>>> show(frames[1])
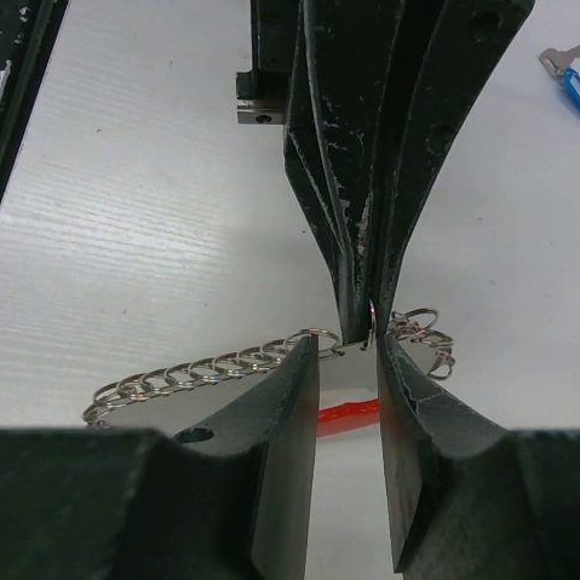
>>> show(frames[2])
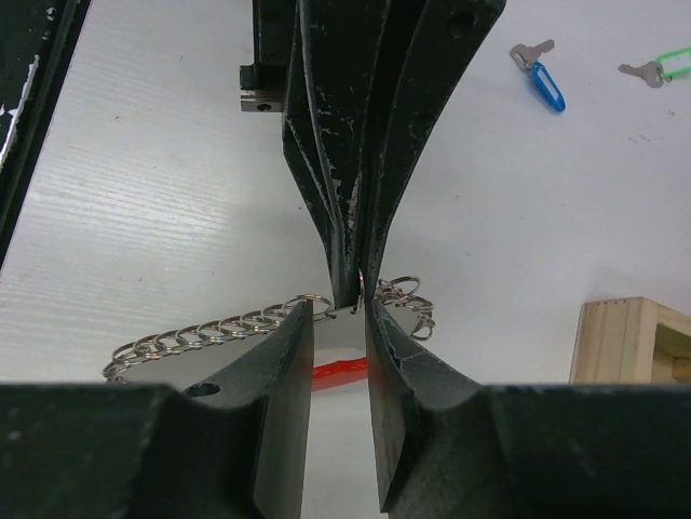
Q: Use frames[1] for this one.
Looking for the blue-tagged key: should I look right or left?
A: right
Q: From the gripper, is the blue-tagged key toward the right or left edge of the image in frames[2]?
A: right
